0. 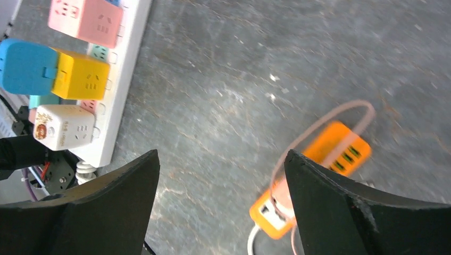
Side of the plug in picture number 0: left.
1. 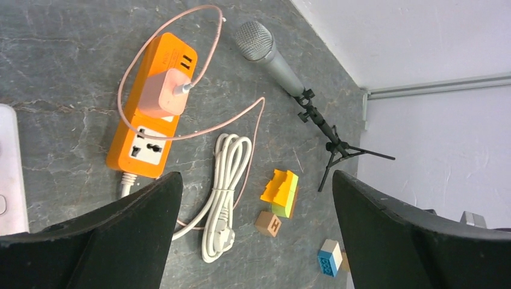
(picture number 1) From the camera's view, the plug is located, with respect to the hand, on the left.
